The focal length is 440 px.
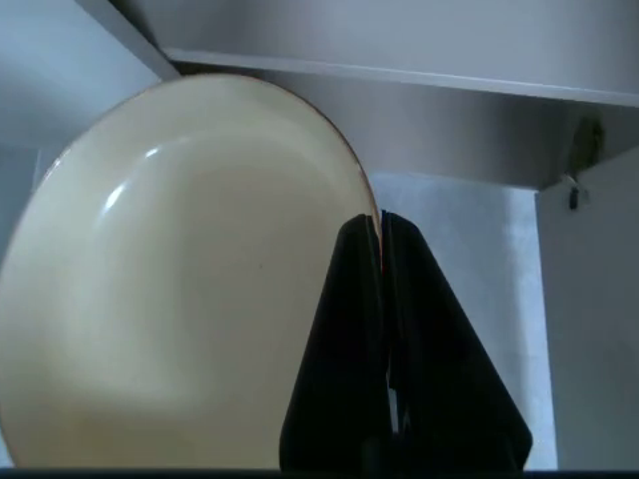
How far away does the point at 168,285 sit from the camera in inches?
6.71

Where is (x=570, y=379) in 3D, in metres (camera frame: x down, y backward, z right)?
(0.166, -0.491, 0.297)

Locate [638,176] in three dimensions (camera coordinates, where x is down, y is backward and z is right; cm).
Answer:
(-5.1, -33.0, 25.6)

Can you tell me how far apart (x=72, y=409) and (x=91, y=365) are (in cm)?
1.5

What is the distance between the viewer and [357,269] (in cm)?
9.7

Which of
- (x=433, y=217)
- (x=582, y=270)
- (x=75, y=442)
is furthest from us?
(x=433, y=217)

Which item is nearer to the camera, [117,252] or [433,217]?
[117,252]

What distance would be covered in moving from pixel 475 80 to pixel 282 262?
0.23m

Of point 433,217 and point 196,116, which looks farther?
point 433,217

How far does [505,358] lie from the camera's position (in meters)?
0.68

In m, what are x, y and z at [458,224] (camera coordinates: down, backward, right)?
(-0.025, -0.703, 0.231)

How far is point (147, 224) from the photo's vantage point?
0.573 feet

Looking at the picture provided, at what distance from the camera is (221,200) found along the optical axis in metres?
0.17

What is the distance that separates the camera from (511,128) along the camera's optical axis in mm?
541

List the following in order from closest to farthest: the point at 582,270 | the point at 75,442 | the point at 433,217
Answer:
the point at 75,442 → the point at 582,270 → the point at 433,217

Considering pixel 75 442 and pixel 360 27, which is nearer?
pixel 75 442

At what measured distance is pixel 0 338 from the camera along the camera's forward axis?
0.498 feet

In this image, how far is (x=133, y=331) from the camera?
0.17 m

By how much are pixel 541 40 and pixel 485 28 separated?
0.130 ft

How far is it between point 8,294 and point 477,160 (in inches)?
20.43

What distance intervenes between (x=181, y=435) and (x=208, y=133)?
4.25 inches

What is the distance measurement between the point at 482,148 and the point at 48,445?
53.7cm

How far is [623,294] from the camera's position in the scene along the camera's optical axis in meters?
0.35
